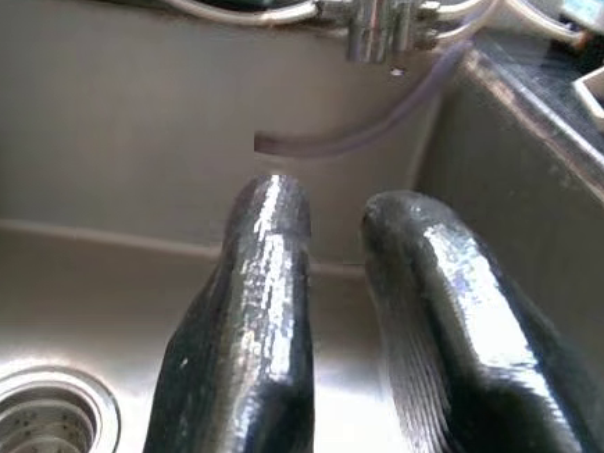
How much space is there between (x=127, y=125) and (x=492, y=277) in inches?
17.90

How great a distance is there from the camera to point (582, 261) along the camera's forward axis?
0.842ft

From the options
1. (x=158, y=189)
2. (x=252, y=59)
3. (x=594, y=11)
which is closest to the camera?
(x=594, y=11)

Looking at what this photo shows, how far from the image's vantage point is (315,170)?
0.50 meters

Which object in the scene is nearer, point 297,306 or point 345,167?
point 297,306

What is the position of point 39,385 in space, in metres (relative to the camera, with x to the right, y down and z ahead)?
(-0.195, 0.118, 0.405)

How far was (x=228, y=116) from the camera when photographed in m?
0.47

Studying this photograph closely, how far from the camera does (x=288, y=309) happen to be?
0.211 ft

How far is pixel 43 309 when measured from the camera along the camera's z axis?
46.6cm

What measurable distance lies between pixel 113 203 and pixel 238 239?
481 millimetres

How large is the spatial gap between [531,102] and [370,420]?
253mm

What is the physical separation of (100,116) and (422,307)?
1.504ft

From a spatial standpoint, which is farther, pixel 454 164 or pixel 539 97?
pixel 454 164

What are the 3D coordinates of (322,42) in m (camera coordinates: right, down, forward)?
(0.016, -0.147, 0.439)

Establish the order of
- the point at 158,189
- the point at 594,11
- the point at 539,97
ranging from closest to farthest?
1. the point at 539,97
2. the point at 594,11
3. the point at 158,189

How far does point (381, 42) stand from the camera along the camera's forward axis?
0.31 m

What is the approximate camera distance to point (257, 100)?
46.6 centimetres

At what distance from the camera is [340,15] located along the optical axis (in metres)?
0.31

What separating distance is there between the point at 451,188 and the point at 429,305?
1.164 ft

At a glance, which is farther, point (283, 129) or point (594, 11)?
point (283, 129)

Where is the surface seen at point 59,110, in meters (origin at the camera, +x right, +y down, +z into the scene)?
(-0.214, -0.102, 0.468)

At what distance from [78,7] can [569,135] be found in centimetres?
35.8

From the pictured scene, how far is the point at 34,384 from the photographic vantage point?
15.96 inches
